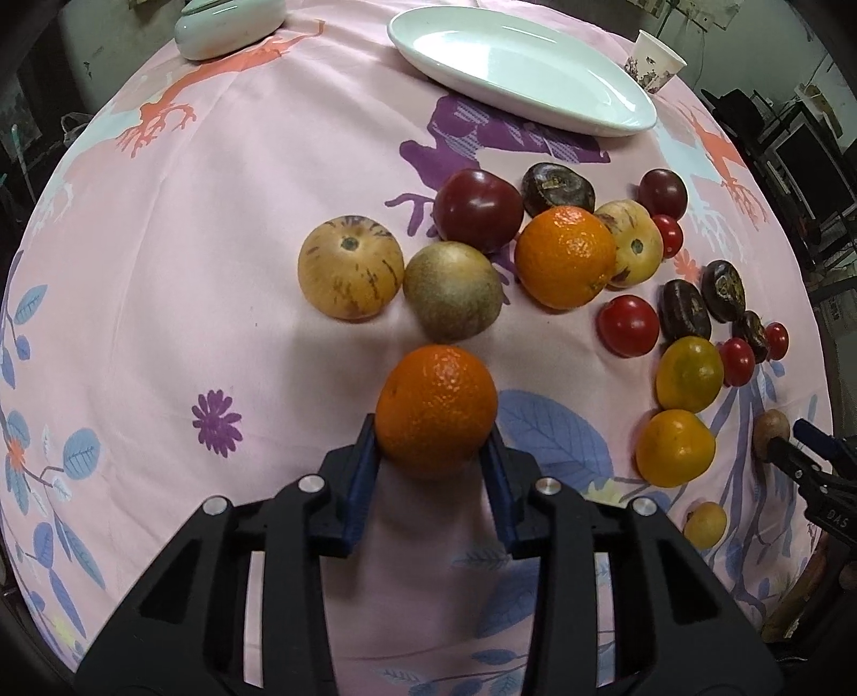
To bring the white plate at pixel column 519, row 66 over to the orange at pixel column 435, row 411, does the robot need to move it down or up in the image? down
Is the orange at pixel column 435, row 411 too wide for the robot's fingers, which open to 0.9 inches? Write 1 for yes and 0 for no. 1
If the orange at pixel column 435, row 411 stays put, does the white plate at pixel column 519, row 66 need a nudge closer to the camera or farther from the camera to meet it? closer
